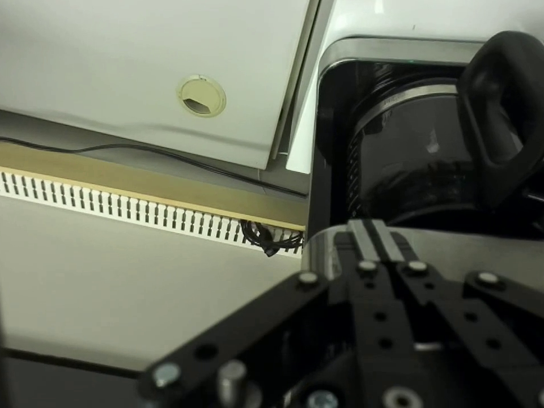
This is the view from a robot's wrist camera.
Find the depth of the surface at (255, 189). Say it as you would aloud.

twenty-seven inches

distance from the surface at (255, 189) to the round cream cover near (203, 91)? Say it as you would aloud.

seven inches

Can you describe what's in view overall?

A black mechanical gripper with metal bolts reaches in from the bottom, next to a silver and black appliance holding a dark, shiny container with a black handle. On the left are pale panels, one with a round cable-hole cover, and a white strip with a row of slots. A dark cable runs across, and a small bundle of black cord sits by the strip.

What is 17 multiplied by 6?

102

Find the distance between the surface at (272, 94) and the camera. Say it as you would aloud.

twenty-four inches

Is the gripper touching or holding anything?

The gripper's jaws seem to be at the edge of a silver and black appliance, but it isn't clear whether they are gripping it.

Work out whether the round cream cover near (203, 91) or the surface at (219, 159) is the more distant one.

the surface at (219, 159)

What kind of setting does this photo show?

It looks like an indoor workspace with pale, smooth panels and a slotted white strip.

